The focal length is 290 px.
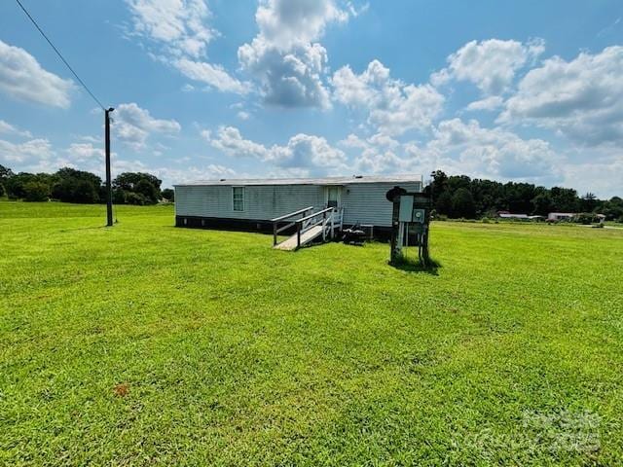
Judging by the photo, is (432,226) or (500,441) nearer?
(500,441)

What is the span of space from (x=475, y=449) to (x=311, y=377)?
56.1 inches

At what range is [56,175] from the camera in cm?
7600

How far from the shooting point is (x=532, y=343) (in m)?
3.69

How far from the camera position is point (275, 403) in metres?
2.52

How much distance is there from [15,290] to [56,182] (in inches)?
3113

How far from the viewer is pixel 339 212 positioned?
1351 centimetres

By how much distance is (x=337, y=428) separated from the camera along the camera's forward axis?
7.43 feet

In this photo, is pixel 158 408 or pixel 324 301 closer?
pixel 158 408

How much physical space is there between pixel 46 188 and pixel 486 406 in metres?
76.7

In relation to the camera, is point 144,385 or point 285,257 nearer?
point 144,385

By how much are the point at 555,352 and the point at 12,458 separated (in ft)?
16.9

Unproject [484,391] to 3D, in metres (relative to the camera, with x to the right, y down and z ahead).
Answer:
(1.62, 1.49, 2.74)

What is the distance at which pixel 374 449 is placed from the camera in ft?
6.84

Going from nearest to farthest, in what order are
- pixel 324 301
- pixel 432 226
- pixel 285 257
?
pixel 324 301 → pixel 285 257 → pixel 432 226

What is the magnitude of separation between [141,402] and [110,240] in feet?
32.2

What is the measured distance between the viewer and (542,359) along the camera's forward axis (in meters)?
3.31

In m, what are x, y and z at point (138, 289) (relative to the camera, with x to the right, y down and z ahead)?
(-3.19, 1.03, 5.37)

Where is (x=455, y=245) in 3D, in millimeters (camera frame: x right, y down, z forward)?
(5764, 489, 11688)

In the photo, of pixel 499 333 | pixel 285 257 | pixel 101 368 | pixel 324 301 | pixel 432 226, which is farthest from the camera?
pixel 432 226

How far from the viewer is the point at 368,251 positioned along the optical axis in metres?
9.94

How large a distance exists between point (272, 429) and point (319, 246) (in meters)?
8.30

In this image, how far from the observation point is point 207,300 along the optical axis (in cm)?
493
